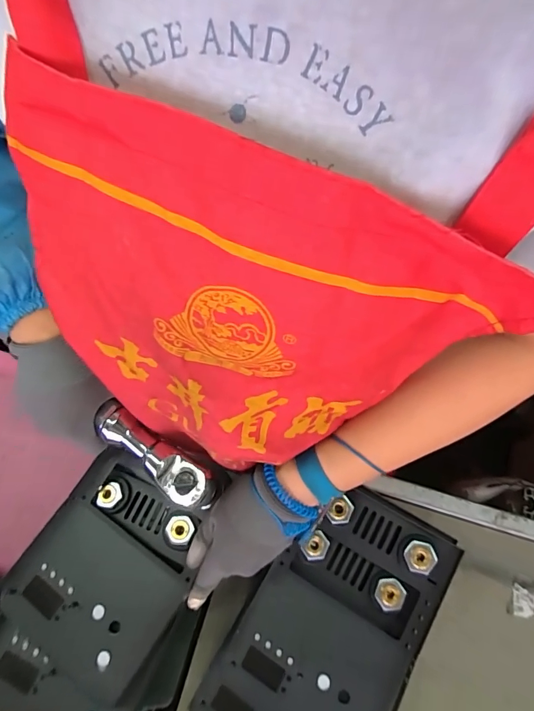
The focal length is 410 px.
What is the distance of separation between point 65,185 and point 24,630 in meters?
0.398

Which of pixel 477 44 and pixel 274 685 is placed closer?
pixel 477 44

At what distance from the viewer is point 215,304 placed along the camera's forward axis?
8.00 inches

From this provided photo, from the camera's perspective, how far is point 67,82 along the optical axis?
0.527 ft

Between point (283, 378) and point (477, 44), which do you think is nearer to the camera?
point (477, 44)

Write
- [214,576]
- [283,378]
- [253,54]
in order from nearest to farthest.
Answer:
[253,54] < [283,378] < [214,576]

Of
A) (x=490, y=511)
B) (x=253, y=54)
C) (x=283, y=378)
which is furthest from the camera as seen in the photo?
(x=490, y=511)

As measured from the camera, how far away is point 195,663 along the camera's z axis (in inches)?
16.28

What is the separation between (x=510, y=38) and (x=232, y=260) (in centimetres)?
12.3

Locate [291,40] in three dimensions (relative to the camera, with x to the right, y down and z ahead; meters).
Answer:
(0.009, -0.118, 0.154)

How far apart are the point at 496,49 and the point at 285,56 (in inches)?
2.90

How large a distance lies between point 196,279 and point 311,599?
352 mm

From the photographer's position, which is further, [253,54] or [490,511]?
[490,511]

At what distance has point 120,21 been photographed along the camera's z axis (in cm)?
16.4

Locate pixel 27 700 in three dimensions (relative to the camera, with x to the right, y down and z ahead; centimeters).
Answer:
(-20.8, 29.9, 35.4)

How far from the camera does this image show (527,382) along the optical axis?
274mm

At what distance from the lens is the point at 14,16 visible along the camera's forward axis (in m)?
0.156

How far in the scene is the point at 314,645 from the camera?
384mm

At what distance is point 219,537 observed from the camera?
33.7 centimetres

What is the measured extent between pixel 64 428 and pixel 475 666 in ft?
1.526

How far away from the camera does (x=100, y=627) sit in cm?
36.2

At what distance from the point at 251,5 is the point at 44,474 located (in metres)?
0.485

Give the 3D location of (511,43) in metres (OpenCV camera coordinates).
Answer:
(0.076, -0.098, 0.128)
